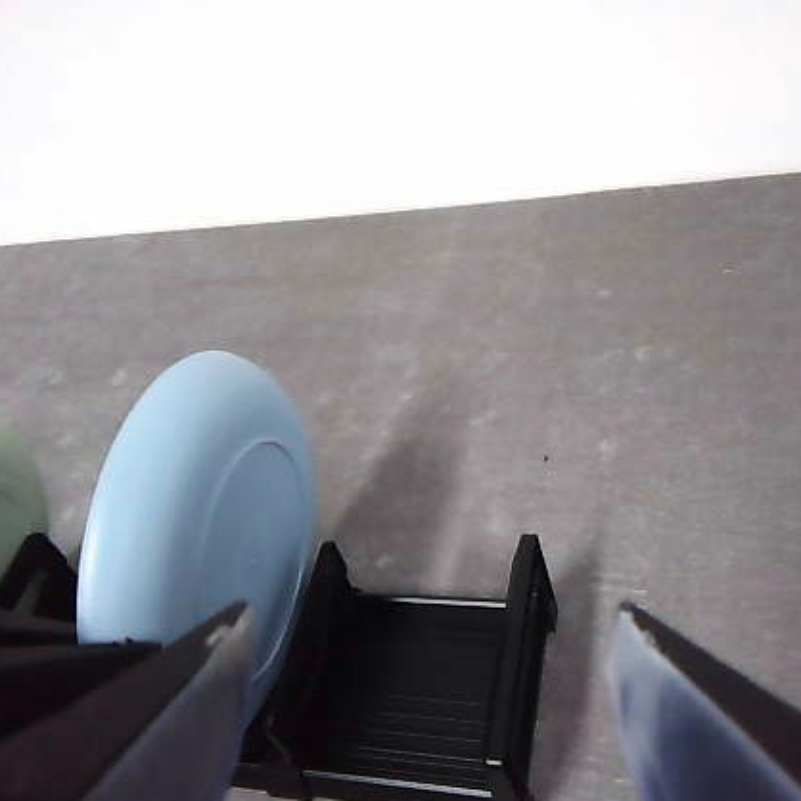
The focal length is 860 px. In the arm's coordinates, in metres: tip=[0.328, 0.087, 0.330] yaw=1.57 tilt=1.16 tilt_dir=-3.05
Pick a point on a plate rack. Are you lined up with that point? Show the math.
Plate rack: pixel (420, 700)
Spot straight below the gripper: below the image
Gap right in the image ≈ -0.066 m
Gap up in the image ≈ 0.159 m
Image right, in the arm's axes = (cos(yaw), sin(yaw)) = (cos(1.57), sin(1.57)) = (0.001, 1.000)
Image up, in the arm's axes = (-sin(yaw), cos(yaw)) = (-1.000, 0.001)
Move = gap right × image right + gap up × image up = -0.066 × (0.001, 1.000) + 0.159 × (-1.000, 0.001) = (-0.159, -0.066) m
New position = tip + move = (0.328, 0.087) + (-0.159, -0.066) = (0.169, 0.021) m
Distance to move = √((-0.159)² + (-0.066)²) = 0.172 m
Lined up (within 0.02 m)? 0.172 ≥ 0.02, so no
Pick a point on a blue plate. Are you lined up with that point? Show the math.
Blue plate: pixel (200, 520)
Spot straight below the gripper: below the image
Gap right in the image ≈ -0.111 m
Gap up in the image ≈ 0.135 m
Image right, in the arm's axes = (cos(yaw), sin(yaw)) = (cos(1.57), sin(1.57)) = (0.001, 1.000)
Image up, in the arm's axes = (-sin(yaw), cos(yaw)) = (-1.000, 0.001)
Move = gap right × image right + gap up × image up = -0.111 × (0.001, 1.000) + 0.135 × (-1.000, 0.001) = (-0.135, -0.111) m
New position = tip + move = (0.328, 0.087) + (-0.135, -0.111) = (0.193, -0.024) m
Distance to move = √((-0.135)² + (-0.111)²) = 0.175 m
Lined up (within 0.02 m)? 0.175 ≥ 0.02, so no
